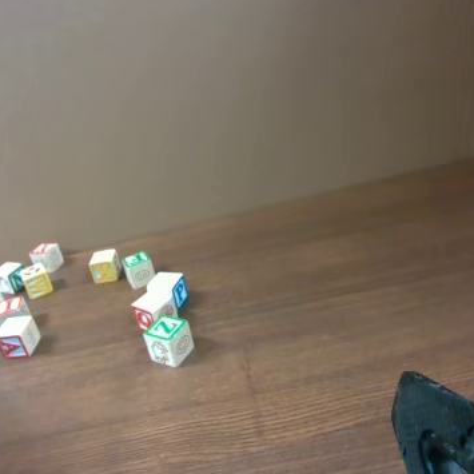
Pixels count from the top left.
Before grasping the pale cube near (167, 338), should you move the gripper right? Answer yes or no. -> no
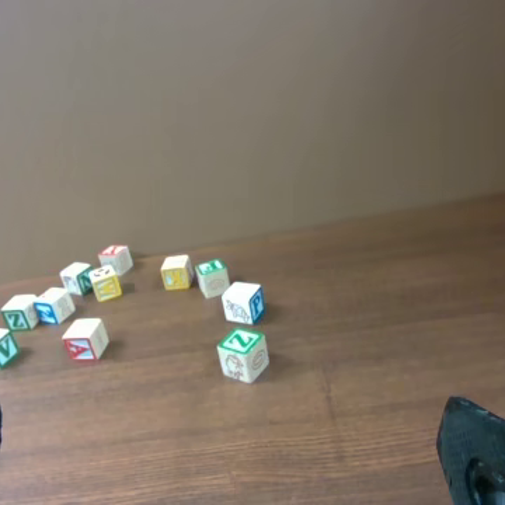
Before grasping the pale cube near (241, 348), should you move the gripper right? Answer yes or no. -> yes
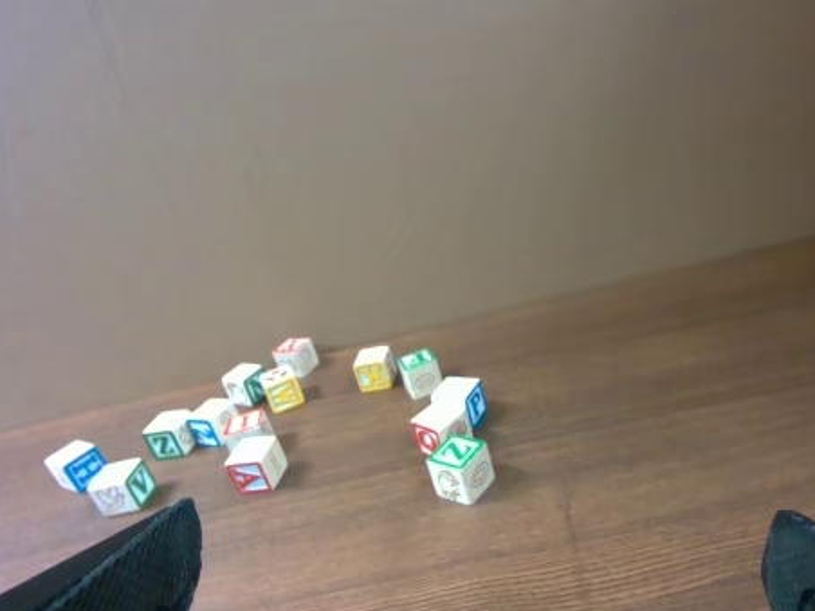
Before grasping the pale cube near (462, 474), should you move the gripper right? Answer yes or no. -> no
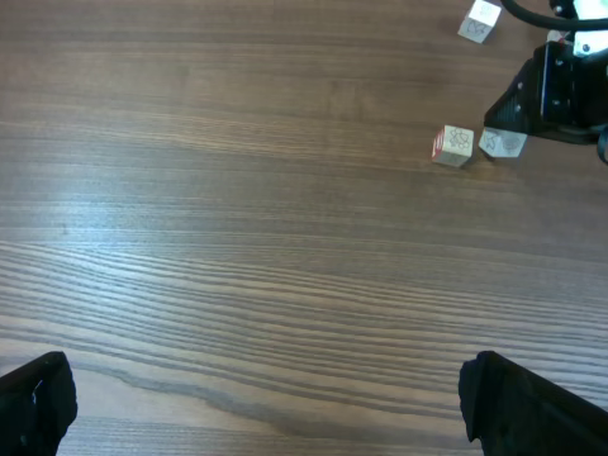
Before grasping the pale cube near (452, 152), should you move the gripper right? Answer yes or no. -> yes
